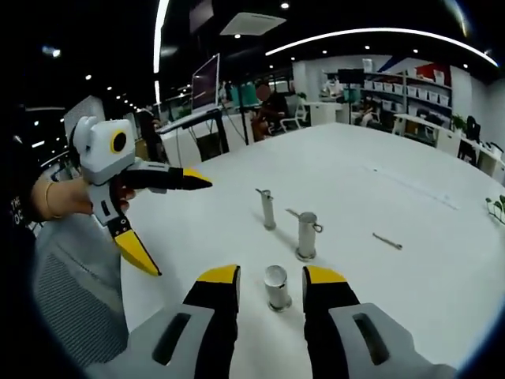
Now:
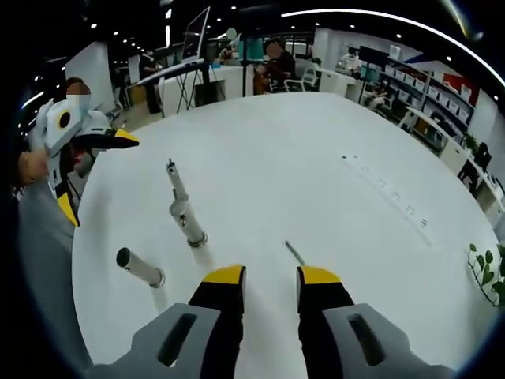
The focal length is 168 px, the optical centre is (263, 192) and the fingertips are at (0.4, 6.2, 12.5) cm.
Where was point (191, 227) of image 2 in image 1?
[306, 244]
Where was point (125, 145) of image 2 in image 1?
[194, 186]
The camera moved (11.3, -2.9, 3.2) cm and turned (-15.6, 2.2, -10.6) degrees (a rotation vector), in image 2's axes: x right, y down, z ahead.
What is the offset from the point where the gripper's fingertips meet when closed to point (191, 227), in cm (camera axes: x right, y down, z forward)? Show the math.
In image 1: (306, 244)
Lens distortion: too large to triangulate
Estimated depth ≈ 15.4 cm
Right of the camera ≈ -7.2 cm
Down from the camera ≈ 3.4 cm
From the fingertips = (right, down, depth) - fingertips = (-7.2, 3.4, 15.4) - (0.4, 6.2, 12.5) = (-7.6, -2.8, 2.9) cm
Between the fingers? no
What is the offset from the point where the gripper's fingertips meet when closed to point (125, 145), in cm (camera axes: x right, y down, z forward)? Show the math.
In image 1: (194, 186)
Lens distortion: too large to triangulate
Estimated depth ≈ 18.6 cm
Right of the camera ≈ -21.5 cm
Down from the camera ≈ -7.4 cm
From the fingertips = (right, down, depth) - fingertips = (-21.5, -7.4, 18.6) - (0.4, 6.2, 12.5) = (-21.9, -13.6, 6.1) cm
Between the fingers? no
